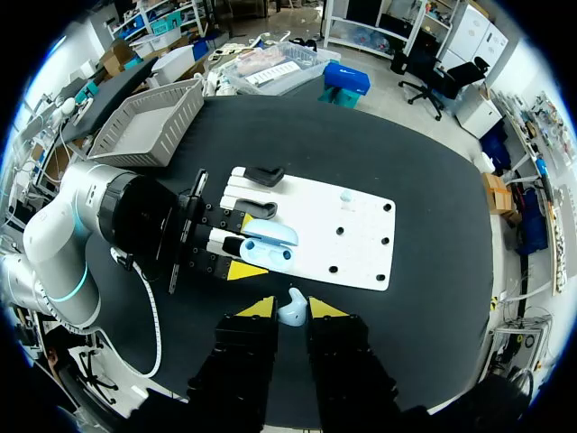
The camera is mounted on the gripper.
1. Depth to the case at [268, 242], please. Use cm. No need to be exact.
About 16 centimetres.
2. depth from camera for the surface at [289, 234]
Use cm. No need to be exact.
I'd say 16 centimetres.
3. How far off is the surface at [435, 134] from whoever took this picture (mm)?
Estimated at 1386 millimetres.
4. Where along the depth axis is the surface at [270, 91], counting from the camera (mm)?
It's roughly 520 millimetres from the lens.
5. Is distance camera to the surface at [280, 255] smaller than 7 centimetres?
no
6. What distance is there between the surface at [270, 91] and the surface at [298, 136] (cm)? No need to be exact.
Straight line: 33 centimetres.
